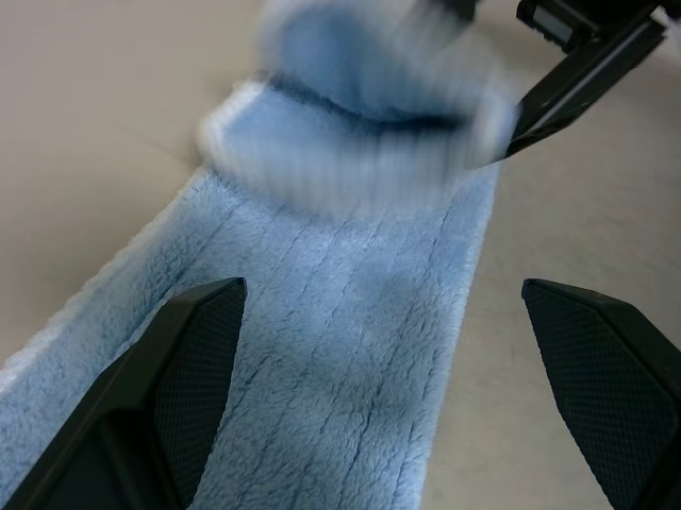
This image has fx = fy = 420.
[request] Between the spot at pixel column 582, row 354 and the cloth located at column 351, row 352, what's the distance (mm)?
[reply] ~70 millimeters.
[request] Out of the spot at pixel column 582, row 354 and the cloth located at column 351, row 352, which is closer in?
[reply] The spot at pixel column 582, row 354.
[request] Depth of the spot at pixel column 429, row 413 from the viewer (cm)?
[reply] ~12.9 centimeters.
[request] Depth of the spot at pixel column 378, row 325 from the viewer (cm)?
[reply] ~14.2 centimeters.
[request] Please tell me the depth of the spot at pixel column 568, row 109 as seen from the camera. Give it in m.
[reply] ~0.134 meters.
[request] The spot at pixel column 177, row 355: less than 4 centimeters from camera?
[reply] No.
